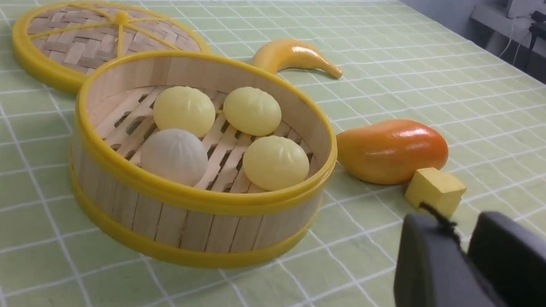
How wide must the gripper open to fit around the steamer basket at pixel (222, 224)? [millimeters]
197mm
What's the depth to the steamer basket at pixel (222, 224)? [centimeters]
38.4cm
